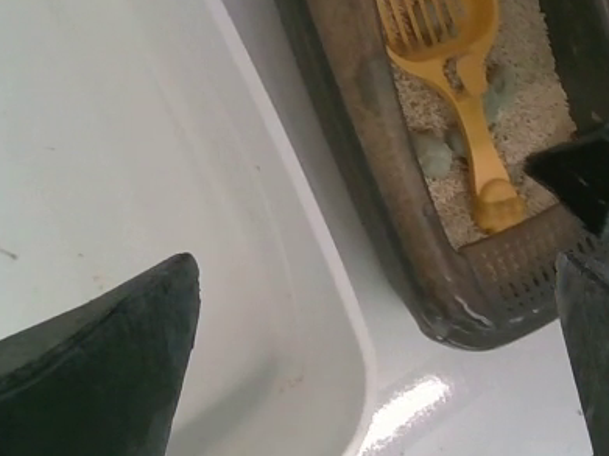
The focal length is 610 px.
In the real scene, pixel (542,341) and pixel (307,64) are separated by 30.0 cm, point to point.
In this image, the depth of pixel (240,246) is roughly 39.0 cm.
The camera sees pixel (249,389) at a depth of 39.1 cm.
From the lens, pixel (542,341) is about 48.8 cm away.
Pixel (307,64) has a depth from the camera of 37.2 cm.
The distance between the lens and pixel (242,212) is 38.4 cm.
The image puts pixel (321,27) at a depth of 35.0 cm.
